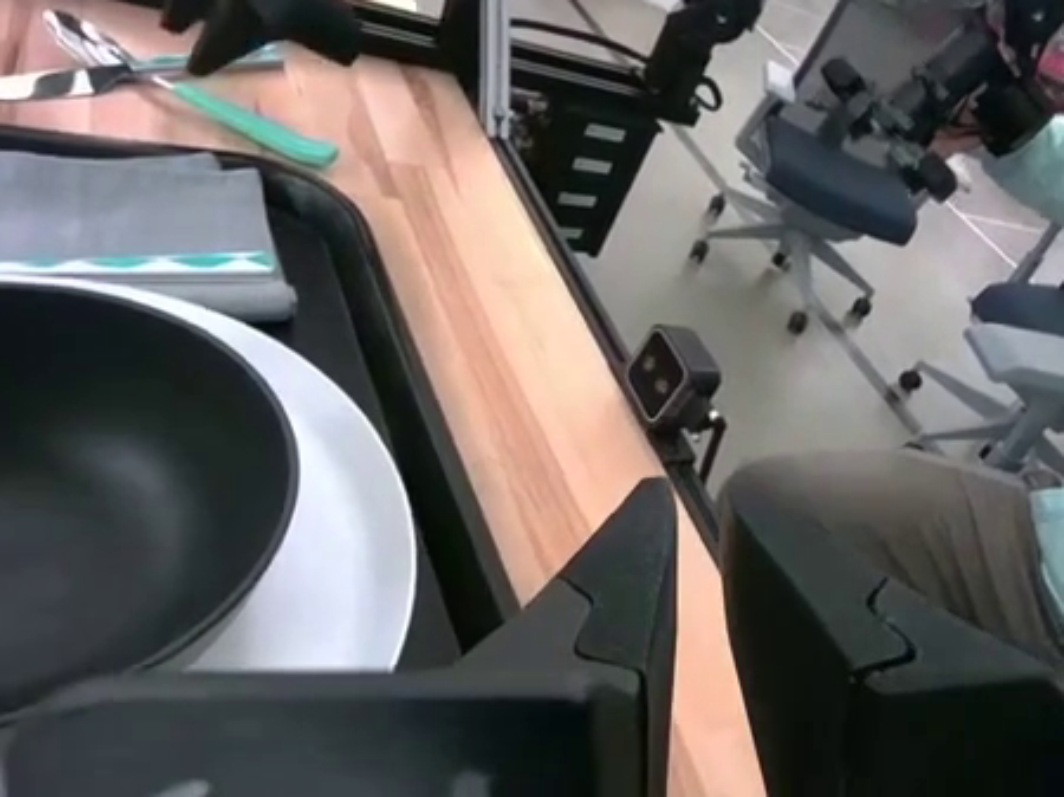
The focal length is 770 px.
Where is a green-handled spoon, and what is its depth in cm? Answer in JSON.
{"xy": [74, 31], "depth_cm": 50.5}
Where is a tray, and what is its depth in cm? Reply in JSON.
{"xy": [348, 332], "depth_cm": 42.0}
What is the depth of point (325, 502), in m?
0.320
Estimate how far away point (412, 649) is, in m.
0.308
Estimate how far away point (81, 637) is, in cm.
26.2
